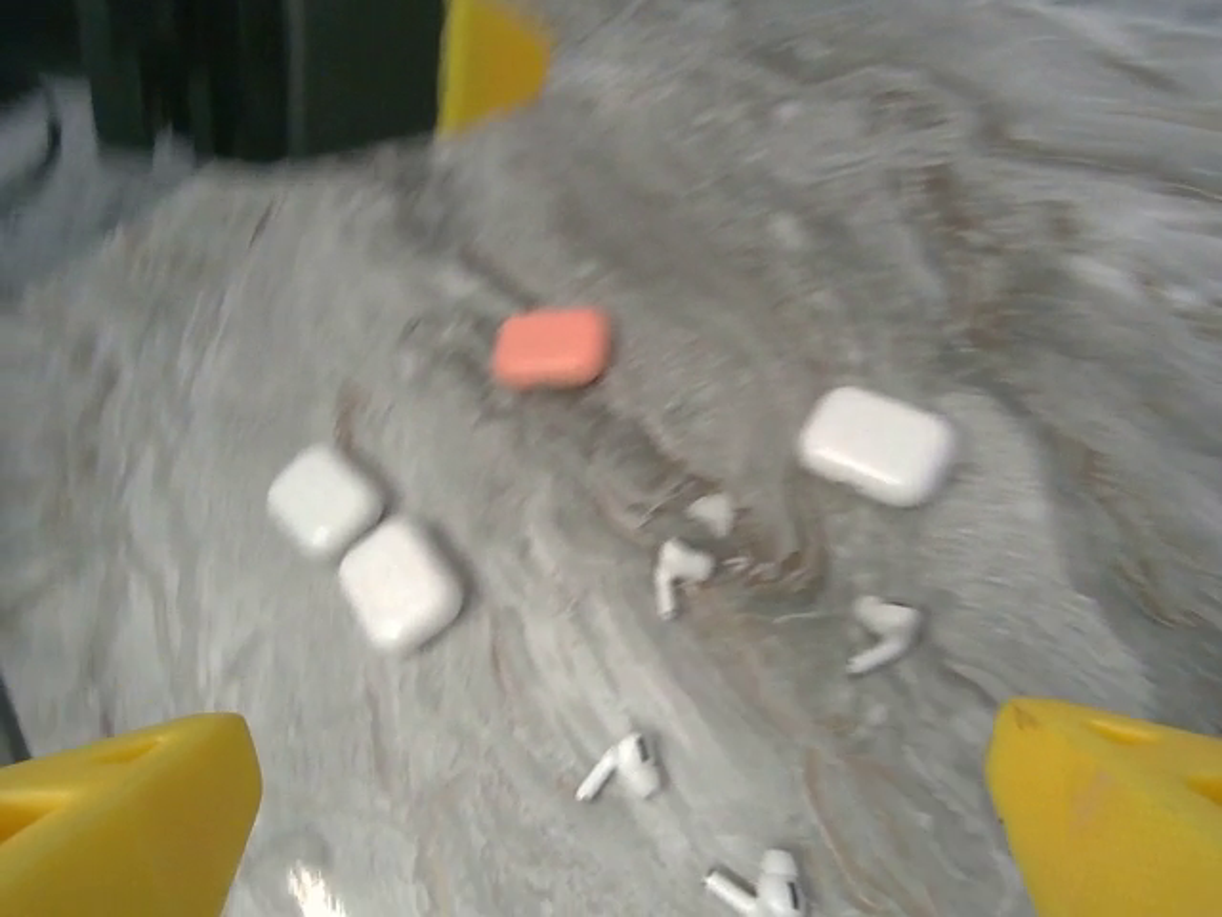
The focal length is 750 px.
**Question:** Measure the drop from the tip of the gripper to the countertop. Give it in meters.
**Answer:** 0.194

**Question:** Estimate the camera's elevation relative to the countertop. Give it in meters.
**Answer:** 0.290

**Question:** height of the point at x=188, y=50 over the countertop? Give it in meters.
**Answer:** 0.228

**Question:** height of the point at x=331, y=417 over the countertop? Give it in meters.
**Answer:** 0.000

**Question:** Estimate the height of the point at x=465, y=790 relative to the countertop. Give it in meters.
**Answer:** 0.000

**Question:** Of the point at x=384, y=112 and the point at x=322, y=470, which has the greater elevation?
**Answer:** point at x=384, y=112

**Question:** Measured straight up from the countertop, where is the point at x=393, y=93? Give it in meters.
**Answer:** 0.206

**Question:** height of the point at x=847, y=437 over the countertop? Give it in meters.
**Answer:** 0.019

